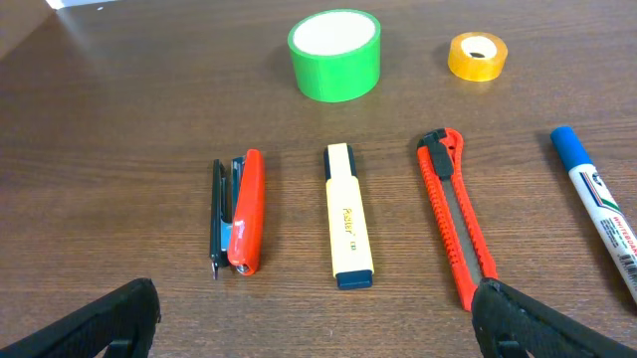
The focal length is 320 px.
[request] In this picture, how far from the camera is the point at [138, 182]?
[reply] 29.3 centimeters
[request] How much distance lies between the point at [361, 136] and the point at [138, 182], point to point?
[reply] 20.6 centimeters
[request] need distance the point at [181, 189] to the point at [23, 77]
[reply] 37.9 centimeters
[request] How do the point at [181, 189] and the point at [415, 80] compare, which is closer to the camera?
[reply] The point at [181, 189]
